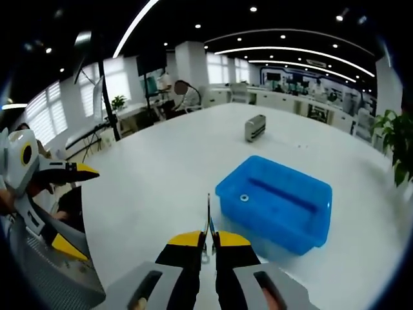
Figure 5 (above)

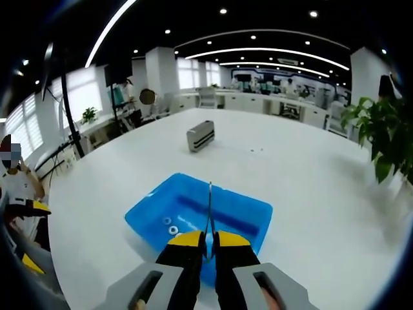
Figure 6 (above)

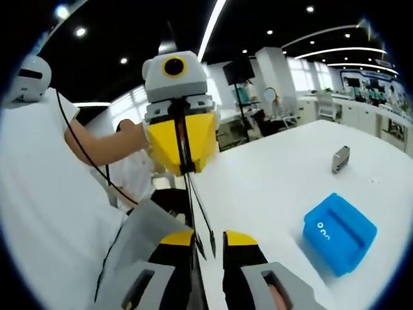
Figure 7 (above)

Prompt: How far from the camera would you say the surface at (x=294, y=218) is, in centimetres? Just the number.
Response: 27.0

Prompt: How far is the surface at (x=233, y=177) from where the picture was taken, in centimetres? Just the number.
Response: 52.8

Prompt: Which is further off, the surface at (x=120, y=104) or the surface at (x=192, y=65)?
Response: surface at (x=120, y=104)

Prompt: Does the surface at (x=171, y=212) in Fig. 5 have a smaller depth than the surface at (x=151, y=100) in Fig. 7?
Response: nope

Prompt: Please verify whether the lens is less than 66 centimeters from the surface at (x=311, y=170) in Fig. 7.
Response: yep

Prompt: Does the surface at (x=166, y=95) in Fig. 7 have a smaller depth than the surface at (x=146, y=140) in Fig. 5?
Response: yep

